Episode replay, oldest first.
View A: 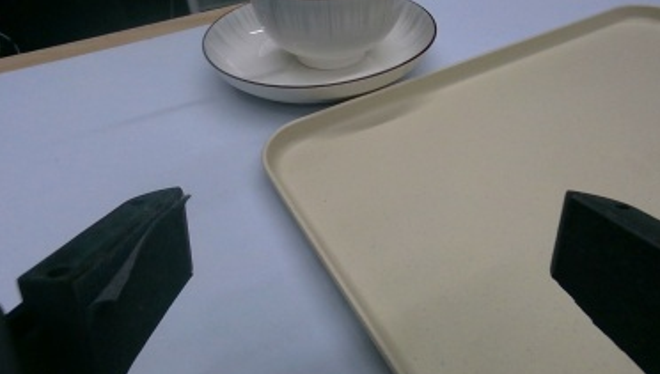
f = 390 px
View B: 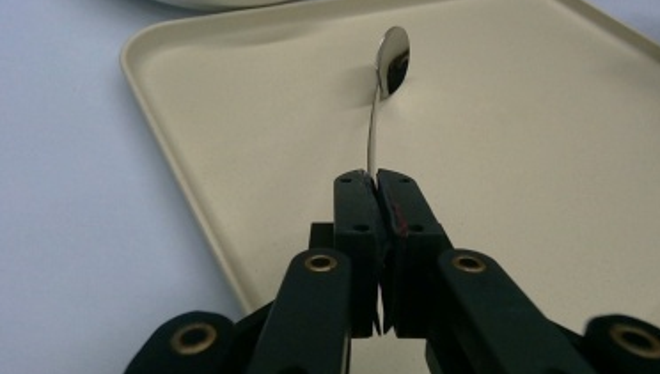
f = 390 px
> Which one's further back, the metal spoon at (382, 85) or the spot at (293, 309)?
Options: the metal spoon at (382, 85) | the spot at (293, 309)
the metal spoon at (382, 85)
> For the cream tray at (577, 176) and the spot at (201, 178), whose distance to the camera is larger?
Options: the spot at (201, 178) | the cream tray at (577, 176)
the cream tray at (577, 176)
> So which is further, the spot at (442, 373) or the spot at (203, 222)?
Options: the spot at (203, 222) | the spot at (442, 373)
the spot at (203, 222)
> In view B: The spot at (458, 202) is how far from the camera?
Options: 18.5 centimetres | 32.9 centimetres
18.5 centimetres
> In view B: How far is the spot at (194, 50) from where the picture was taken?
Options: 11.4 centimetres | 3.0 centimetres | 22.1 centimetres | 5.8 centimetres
22.1 centimetres
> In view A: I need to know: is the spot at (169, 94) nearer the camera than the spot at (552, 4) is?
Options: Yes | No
Yes
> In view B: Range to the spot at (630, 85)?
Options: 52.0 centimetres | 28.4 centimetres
28.4 centimetres
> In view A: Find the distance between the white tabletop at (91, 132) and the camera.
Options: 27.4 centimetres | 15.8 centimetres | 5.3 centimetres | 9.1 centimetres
27.4 centimetres
